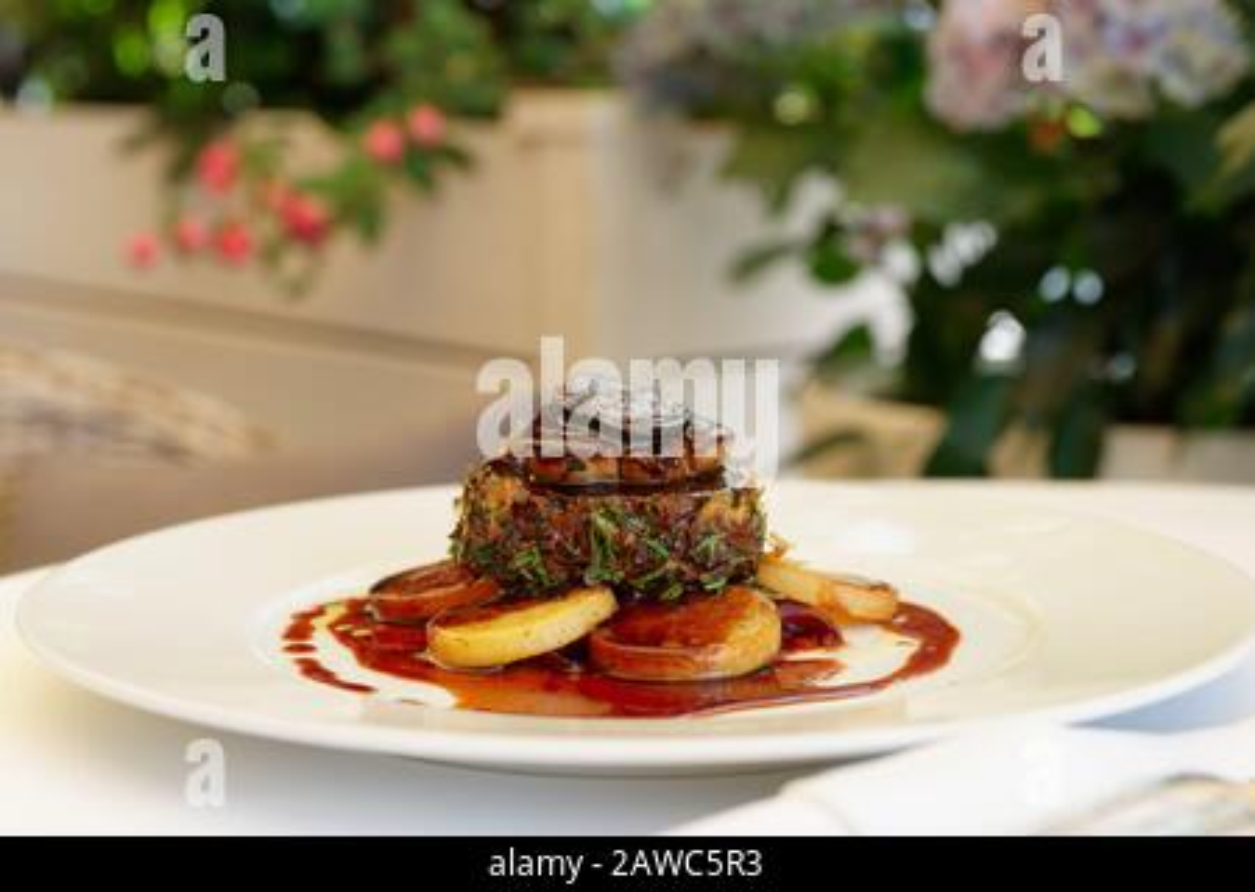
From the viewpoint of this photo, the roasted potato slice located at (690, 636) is 695 millimeters away.
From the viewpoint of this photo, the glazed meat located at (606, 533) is 715 millimeters away.
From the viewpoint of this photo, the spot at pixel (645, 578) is 719 millimeters away.
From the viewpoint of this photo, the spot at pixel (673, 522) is 716 millimeters away.
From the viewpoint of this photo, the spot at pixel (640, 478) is 723 millimeters away.
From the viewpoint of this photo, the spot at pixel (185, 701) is 640 millimeters away.
